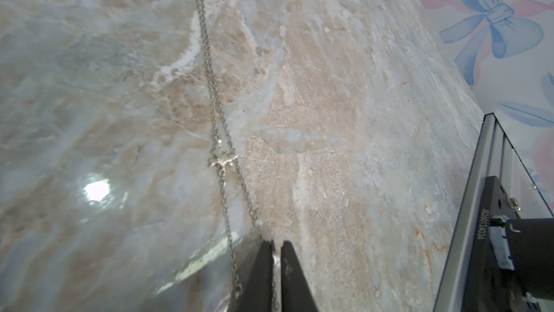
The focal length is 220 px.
how to center the jaws on the small pale charm at (221,160)? left or right, up or down, how much
The alignment correction needed for the small pale charm at (221,160) in the tool frame is 26 mm to the left and 28 mm up.
tcp to the small pale charm at (221,160) along the approach axis, how far
The gripper's remaining advance to be level with the small pale charm at (221,160) is 22 mm.
